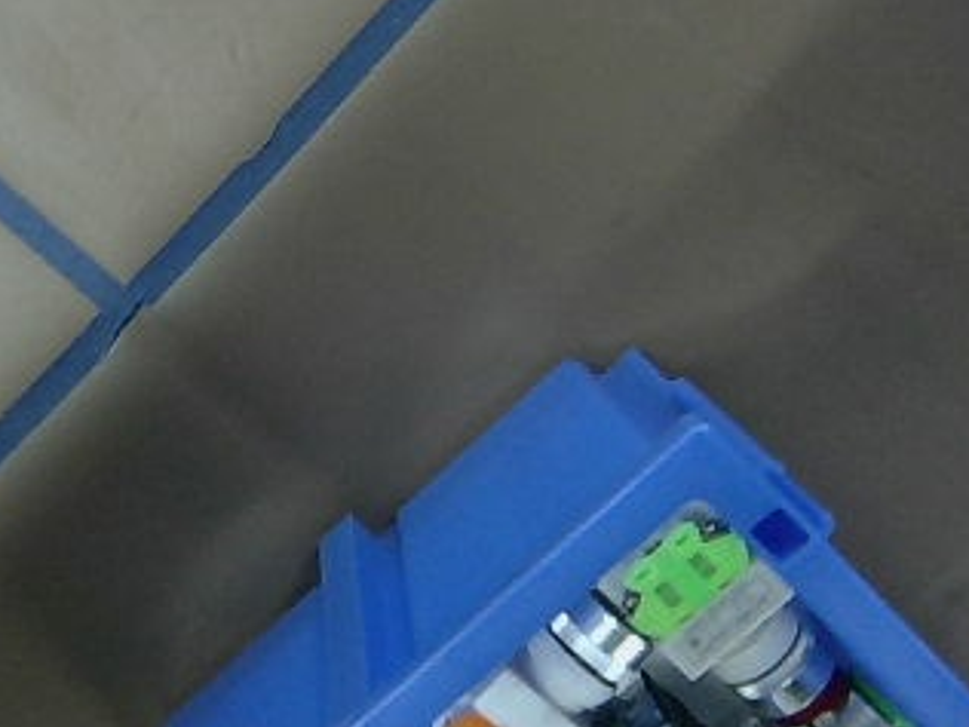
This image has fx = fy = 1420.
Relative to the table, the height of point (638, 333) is 0.0 cm.
